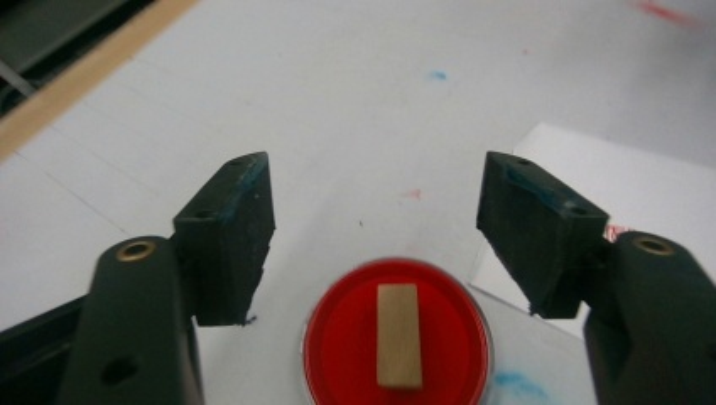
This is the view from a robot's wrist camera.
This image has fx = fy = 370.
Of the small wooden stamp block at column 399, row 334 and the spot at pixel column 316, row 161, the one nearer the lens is the small wooden stamp block at column 399, row 334.
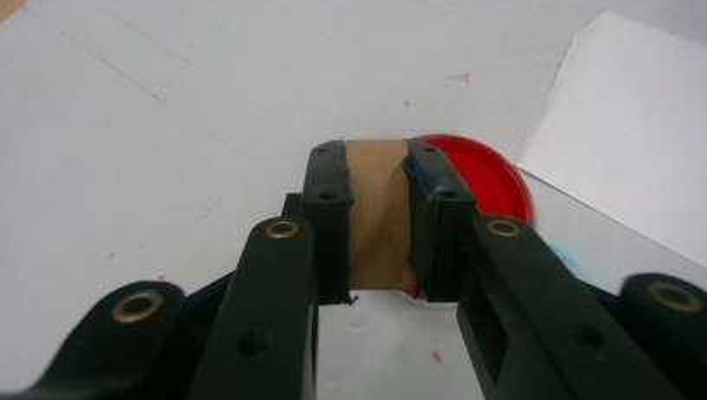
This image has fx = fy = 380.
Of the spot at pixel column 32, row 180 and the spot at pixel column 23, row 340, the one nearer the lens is the spot at pixel column 23, row 340.
